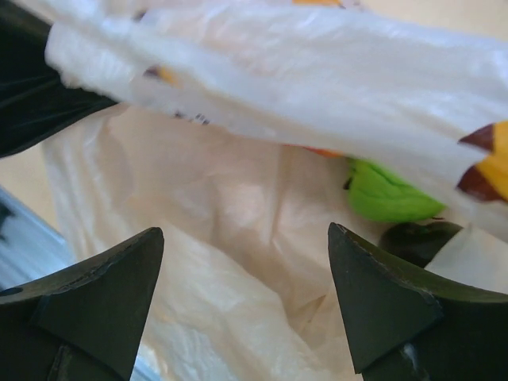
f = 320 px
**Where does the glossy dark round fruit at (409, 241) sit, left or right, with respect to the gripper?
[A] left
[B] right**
B

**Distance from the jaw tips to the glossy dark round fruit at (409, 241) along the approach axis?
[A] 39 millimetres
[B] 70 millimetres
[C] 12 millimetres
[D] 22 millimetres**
A

